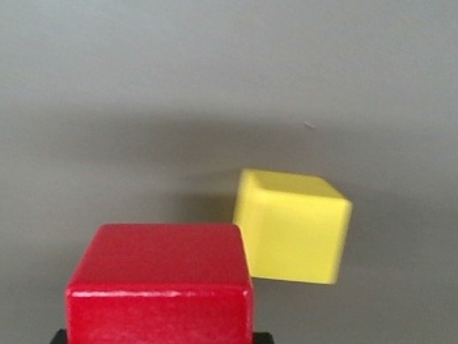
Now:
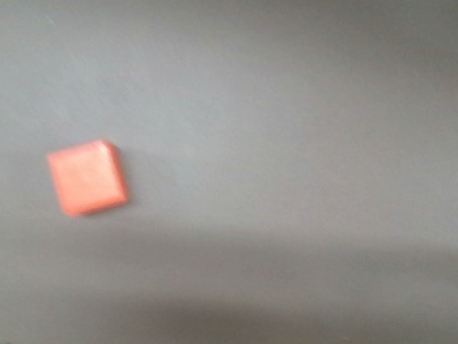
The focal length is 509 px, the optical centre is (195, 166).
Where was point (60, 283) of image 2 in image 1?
out of view
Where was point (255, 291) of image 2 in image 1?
[164, 59]
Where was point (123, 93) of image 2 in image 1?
out of view
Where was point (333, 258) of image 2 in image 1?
[288, 0]
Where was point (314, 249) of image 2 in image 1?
out of view
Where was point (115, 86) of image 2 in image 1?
out of view
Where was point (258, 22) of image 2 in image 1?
out of view
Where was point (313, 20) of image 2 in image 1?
out of view
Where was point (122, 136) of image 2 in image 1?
out of view
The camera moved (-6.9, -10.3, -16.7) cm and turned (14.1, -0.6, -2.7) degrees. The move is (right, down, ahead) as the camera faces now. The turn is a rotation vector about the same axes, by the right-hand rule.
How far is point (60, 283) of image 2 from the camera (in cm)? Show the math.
In image 1: out of view, so can't triangulate
Depth ≈ 45.5 cm
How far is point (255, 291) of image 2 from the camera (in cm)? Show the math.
In image 1: (164, 59)
Lens distortion: small
Without the rotation = (164, 59) rotated by (-14.1, 0.6, 2.7) degrees = (172, 185)
Shift in y = 185 - 291 = -106 px
Pixels from centre = 185 - 166 = 19 px
Depth = (focal length * move down - pixels from centre * move ahead) / shift = (509 * (-10.3) - 19 * (-16.7)) / (-106) = (-5242.7 - (-317.3)) / (-106) = -4925.4 / (-106) = 46.5 cm
